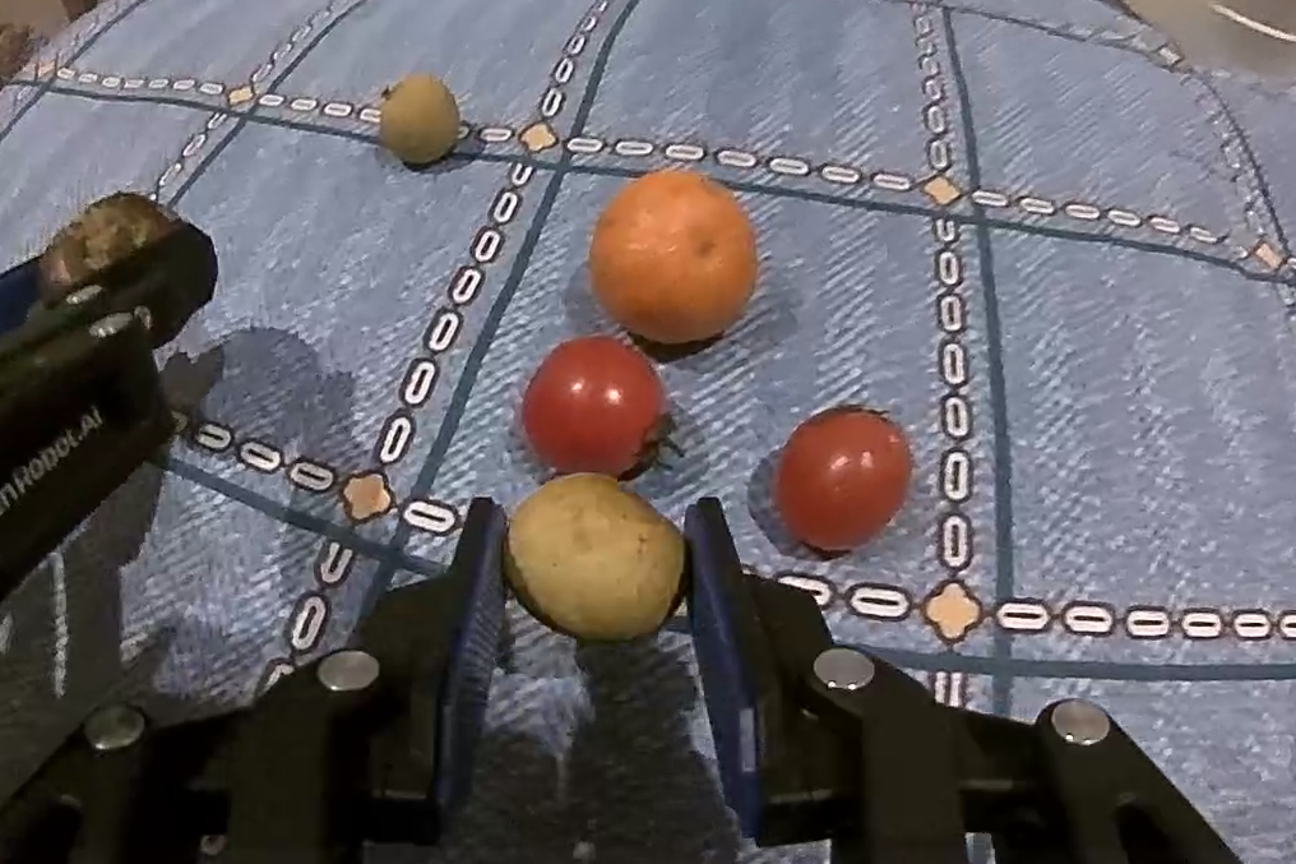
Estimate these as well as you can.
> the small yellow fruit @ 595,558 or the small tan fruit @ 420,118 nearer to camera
The small yellow fruit is the nearer one.
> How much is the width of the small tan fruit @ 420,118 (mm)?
26 millimeters wide.
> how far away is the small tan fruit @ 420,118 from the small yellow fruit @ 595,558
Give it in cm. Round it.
Best guess: 17 centimeters.
